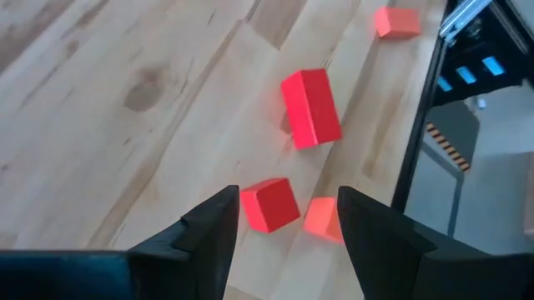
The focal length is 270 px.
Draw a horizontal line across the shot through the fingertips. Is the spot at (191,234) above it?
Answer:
No
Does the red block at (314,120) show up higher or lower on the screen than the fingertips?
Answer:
Higher
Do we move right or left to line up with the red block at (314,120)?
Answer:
Right
